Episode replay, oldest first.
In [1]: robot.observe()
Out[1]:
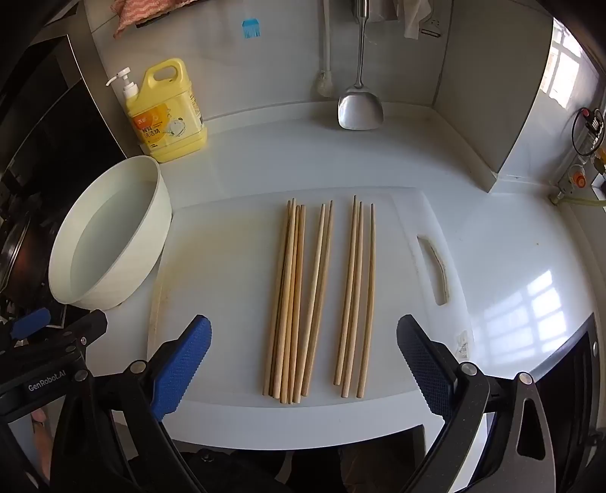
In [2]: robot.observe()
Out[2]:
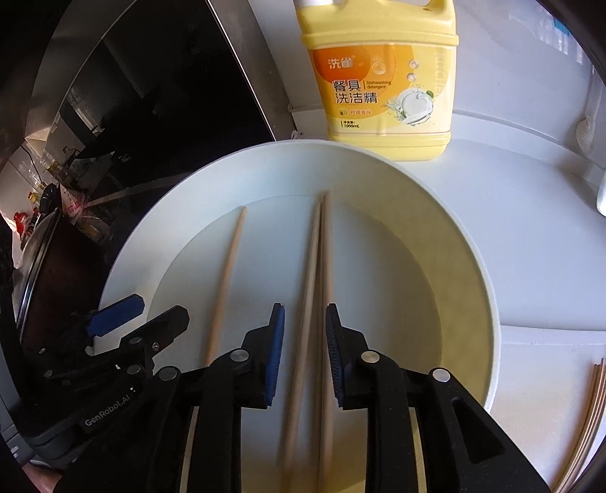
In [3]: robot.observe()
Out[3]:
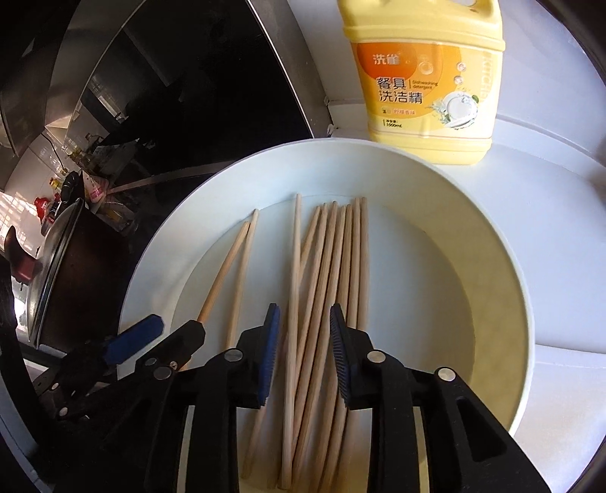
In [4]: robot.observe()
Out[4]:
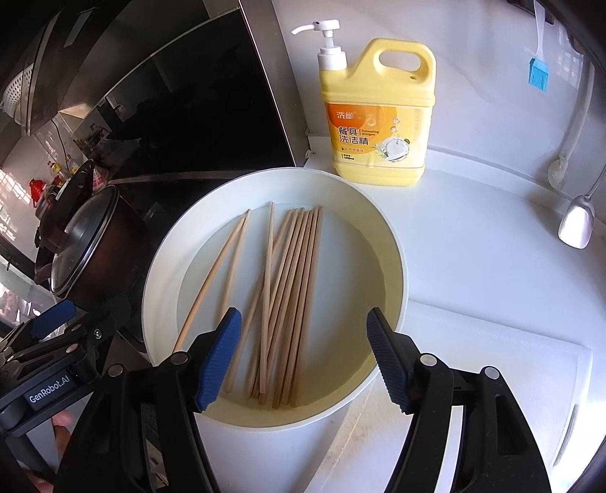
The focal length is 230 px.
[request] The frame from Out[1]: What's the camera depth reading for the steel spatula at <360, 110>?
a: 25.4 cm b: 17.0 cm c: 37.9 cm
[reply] c
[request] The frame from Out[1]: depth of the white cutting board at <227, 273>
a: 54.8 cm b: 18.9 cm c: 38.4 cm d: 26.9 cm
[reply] d
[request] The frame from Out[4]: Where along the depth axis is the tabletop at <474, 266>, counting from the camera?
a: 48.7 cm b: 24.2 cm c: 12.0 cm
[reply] b
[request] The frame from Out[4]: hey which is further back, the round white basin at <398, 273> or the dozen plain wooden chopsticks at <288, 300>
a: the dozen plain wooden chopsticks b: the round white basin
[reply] a
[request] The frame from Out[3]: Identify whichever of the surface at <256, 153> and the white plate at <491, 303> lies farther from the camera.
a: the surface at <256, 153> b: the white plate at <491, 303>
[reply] a
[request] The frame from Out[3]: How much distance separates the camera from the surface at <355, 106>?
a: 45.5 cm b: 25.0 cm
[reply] b
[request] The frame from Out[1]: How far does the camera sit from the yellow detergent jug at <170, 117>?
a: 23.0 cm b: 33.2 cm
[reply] b
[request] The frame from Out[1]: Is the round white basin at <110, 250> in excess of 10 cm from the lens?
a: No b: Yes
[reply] b
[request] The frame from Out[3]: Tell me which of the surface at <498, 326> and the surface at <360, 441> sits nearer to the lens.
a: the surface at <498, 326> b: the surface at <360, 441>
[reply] a
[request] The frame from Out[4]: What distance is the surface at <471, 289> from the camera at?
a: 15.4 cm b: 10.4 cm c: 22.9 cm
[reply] c
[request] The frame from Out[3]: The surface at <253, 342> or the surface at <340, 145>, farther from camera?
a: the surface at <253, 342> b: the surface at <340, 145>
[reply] b
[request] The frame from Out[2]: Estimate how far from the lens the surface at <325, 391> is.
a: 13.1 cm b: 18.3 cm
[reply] a
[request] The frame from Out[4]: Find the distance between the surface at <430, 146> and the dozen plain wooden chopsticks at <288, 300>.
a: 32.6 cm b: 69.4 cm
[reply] a
